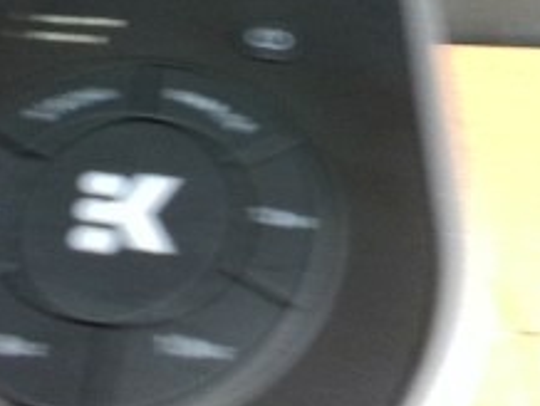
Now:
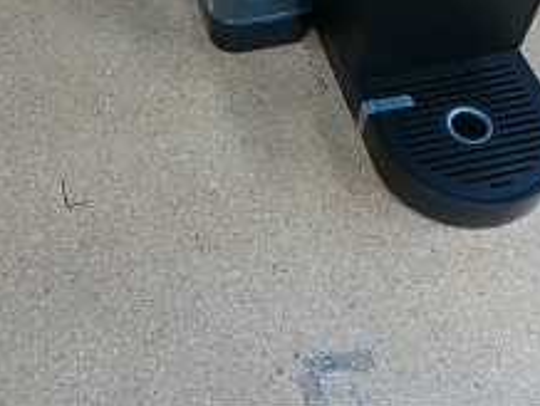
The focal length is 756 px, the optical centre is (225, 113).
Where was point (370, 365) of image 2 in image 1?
out of view
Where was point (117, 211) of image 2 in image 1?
out of view
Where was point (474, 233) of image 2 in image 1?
out of view
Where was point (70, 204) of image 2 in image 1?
out of view
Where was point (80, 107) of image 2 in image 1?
out of view
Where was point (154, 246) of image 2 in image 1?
out of view
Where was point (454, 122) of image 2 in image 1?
out of view
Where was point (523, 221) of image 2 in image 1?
out of view
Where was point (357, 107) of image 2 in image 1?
out of view
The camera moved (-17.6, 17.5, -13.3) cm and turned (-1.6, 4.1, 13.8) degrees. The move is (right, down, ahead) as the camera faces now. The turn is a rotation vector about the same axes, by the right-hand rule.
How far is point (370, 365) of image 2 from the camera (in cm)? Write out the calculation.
Same point in image 1: out of view, so can't triangulate
Estimated depth: about 42.0 cm
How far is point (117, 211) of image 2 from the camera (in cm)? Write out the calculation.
Same point in image 1: out of view, so can't triangulate
Estimated depth: about 47.5 cm
